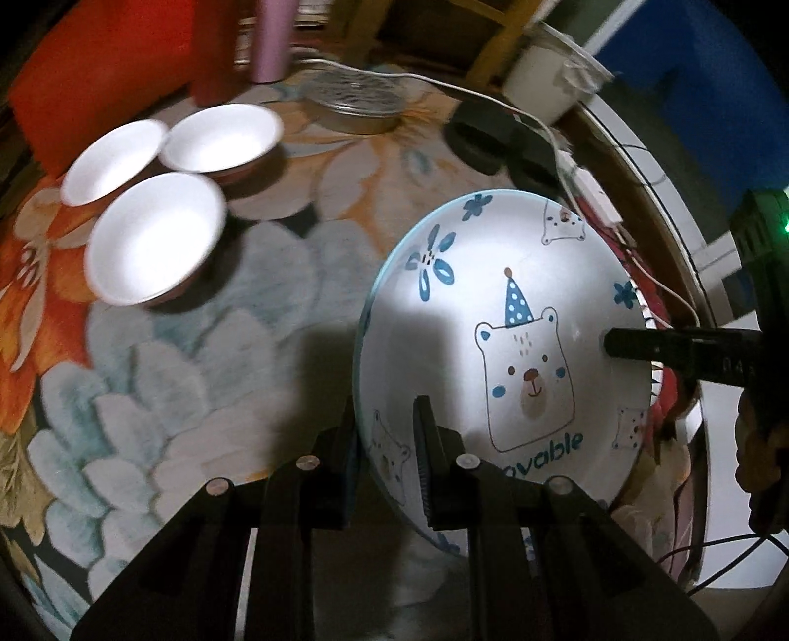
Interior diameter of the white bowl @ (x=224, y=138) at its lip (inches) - 3.8 in
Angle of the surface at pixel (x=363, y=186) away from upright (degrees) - 90°
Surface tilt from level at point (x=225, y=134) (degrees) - 35°
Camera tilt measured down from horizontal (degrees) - 61°
